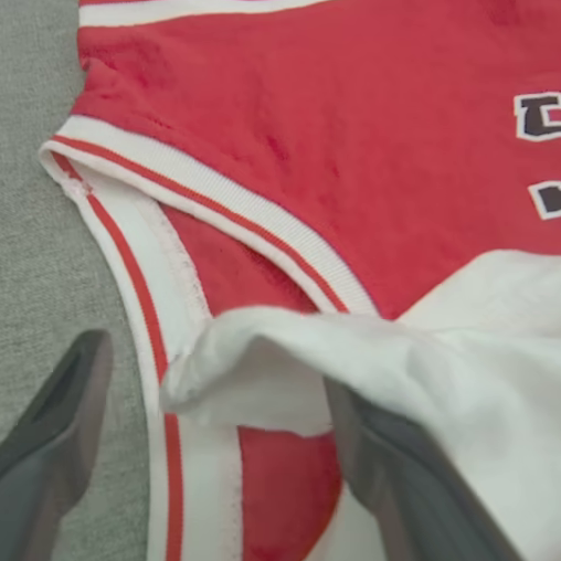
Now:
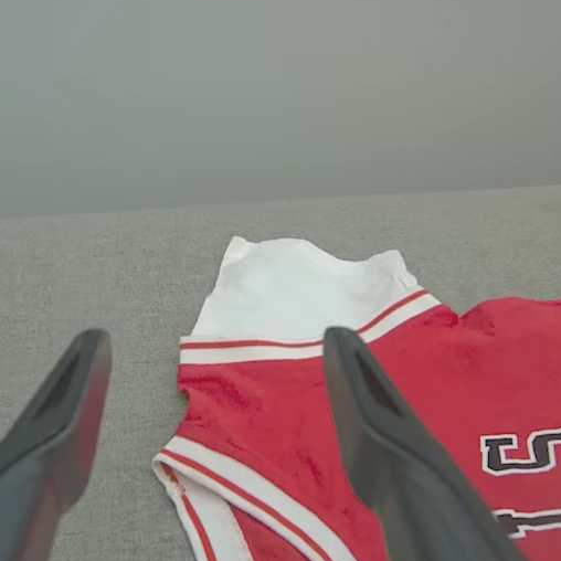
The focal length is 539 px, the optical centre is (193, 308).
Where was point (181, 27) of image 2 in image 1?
out of view
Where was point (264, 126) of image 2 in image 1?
out of view
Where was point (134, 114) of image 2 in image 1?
out of view
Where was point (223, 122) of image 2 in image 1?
out of view
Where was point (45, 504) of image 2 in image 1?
on the gripper
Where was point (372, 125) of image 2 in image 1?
out of view
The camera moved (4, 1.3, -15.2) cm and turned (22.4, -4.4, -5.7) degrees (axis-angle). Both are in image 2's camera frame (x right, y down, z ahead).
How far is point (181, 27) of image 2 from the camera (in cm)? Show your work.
Same point in image 1: out of view, so can't triangulate
Estimated depth: about 58.8 cm
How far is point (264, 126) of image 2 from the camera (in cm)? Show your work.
Same point in image 1: out of view, so can't triangulate
Estimated depth: about 67.0 cm
